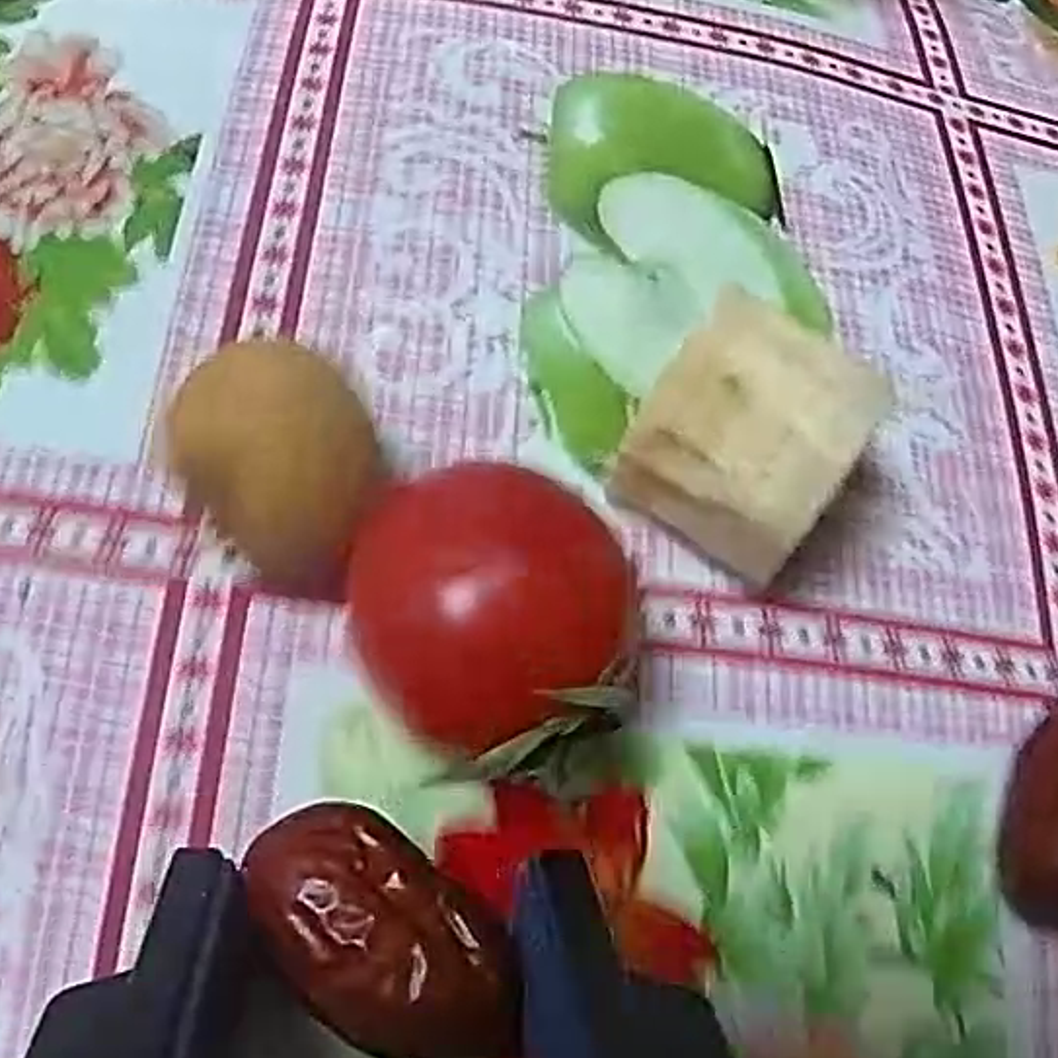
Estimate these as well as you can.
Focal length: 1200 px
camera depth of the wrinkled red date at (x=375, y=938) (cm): 11
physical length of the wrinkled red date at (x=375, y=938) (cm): 3
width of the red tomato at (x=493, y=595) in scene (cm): 3
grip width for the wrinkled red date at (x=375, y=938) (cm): 2
